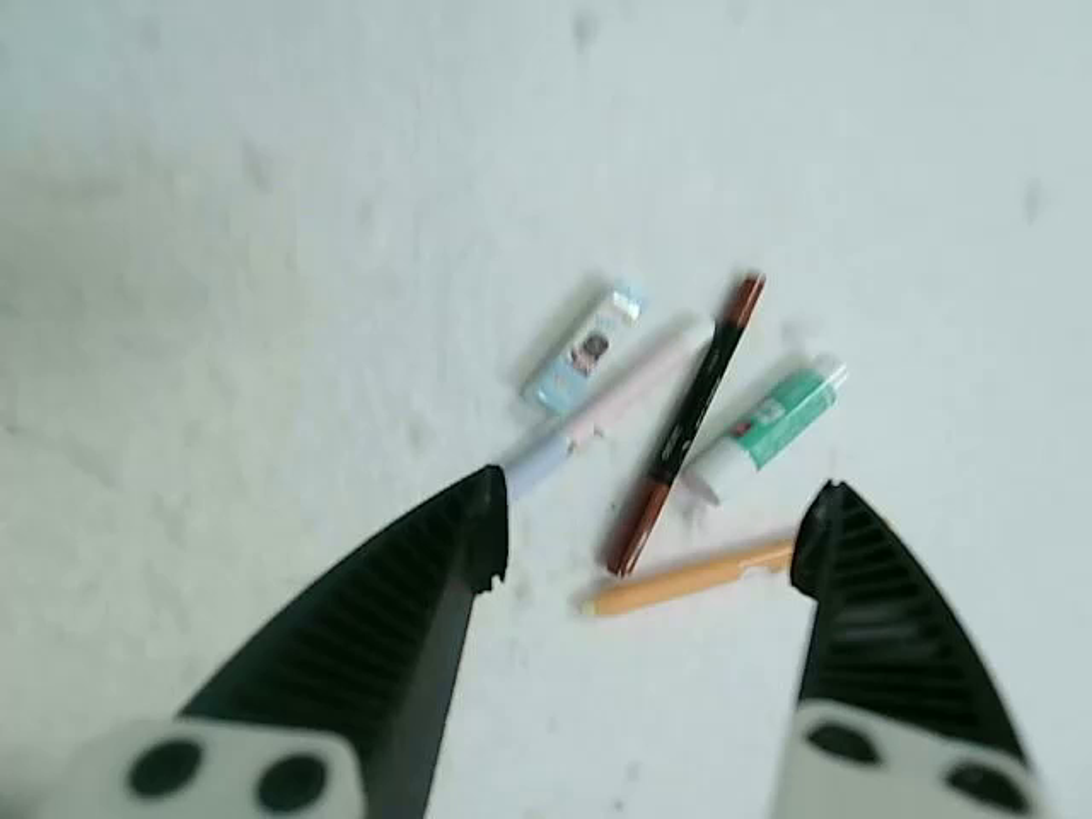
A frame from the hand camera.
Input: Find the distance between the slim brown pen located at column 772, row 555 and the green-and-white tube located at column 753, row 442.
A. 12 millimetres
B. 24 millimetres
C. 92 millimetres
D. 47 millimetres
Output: D
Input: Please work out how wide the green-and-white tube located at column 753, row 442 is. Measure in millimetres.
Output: 20 millimetres.
